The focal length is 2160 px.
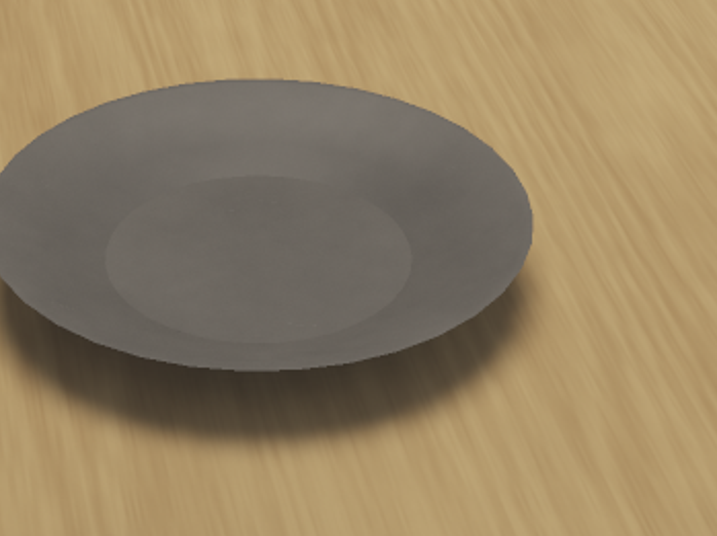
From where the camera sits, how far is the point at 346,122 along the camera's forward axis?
2.538 feet

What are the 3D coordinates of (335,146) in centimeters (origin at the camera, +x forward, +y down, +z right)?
(76.9, -4.3, -0.8)

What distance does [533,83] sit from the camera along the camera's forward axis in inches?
32.86

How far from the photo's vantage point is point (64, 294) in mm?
680

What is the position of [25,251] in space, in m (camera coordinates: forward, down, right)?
(0.696, -0.005, -0.107)

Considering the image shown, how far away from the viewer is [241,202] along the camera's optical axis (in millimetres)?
748

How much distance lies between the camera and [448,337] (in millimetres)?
691

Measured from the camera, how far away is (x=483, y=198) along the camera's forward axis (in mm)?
731

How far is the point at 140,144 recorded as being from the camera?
0.762 m

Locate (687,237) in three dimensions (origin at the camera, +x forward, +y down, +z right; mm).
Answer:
(745, -11, 113)

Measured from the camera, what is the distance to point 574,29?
873 mm

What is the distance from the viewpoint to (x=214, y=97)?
779 millimetres
